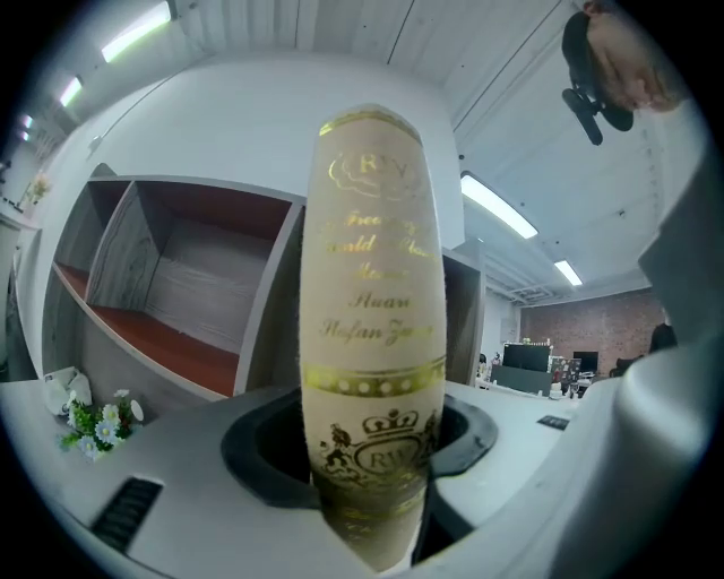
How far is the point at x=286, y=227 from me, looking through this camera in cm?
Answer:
16.0
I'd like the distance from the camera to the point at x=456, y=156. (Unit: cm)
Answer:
48.7
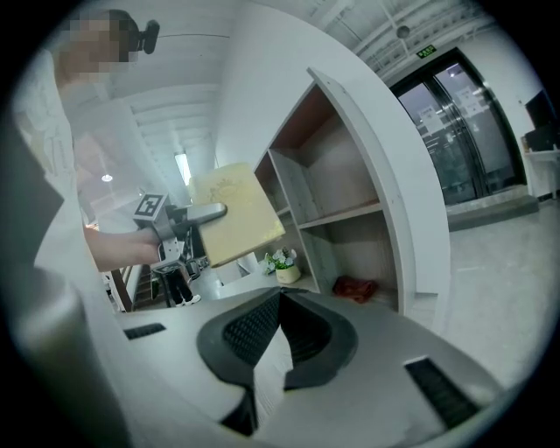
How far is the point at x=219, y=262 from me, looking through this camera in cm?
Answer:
22.0
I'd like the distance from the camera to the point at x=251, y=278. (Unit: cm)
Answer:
86.7
